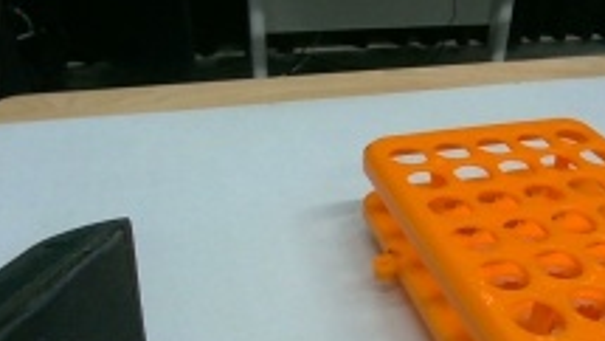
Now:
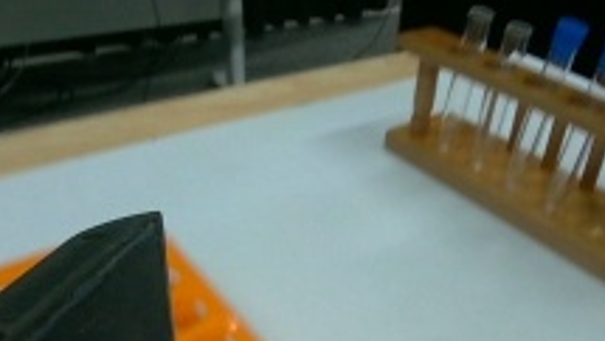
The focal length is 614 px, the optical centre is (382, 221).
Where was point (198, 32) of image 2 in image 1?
[458, 38]
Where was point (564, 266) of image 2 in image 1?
out of view
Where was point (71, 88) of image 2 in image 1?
hidden
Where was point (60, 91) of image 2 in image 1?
hidden
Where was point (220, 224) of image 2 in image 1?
hidden
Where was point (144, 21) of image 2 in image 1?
[421, 20]
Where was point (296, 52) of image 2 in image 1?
hidden
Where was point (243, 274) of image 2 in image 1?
out of view
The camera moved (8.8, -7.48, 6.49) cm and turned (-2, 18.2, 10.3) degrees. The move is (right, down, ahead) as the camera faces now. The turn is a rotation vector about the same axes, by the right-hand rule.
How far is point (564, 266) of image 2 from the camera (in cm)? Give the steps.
In image 1: out of view, so can't triangulate
Depth: about 35.6 cm
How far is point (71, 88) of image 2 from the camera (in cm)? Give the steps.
In image 1: hidden, so can't triangulate
Depth: about 188.0 cm
